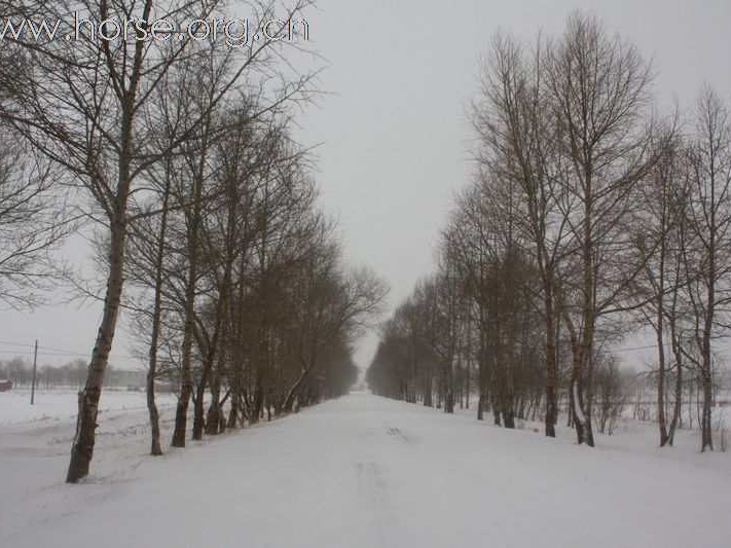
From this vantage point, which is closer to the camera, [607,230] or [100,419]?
[607,230]

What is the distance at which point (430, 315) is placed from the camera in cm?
4412

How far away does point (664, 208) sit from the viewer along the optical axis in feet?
56.1

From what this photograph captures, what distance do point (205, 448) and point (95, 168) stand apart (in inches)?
279

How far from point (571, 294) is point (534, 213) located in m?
5.70

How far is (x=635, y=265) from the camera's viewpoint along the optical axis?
599 inches

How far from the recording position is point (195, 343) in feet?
70.4

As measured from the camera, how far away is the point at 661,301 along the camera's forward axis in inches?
685

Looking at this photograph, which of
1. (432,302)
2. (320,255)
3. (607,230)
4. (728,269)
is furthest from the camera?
(432,302)

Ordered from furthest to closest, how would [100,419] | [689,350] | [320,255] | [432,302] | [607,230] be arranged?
[432,302] → [100,419] → [320,255] → [689,350] → [607,230]

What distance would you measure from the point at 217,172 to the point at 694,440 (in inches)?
939

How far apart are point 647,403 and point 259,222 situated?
36161 millimetres

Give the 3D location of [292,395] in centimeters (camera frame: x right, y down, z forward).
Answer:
(-463, 769, 3279)

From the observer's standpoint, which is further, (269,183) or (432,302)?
(432,302)

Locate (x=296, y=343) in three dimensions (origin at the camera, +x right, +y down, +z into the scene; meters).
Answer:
(-4.27, 4.33, 32.03)

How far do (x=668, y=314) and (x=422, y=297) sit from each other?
34676 mm

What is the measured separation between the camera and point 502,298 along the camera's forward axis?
23.4 m

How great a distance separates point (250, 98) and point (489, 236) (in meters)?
16.1

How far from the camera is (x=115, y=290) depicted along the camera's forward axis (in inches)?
320

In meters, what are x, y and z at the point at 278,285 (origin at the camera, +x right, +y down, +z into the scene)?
(-3.50, 0.45, 20.69)

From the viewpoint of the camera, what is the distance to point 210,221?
16.1 m

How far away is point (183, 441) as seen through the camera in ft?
42.5

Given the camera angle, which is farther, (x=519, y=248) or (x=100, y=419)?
(x=100, y=419)
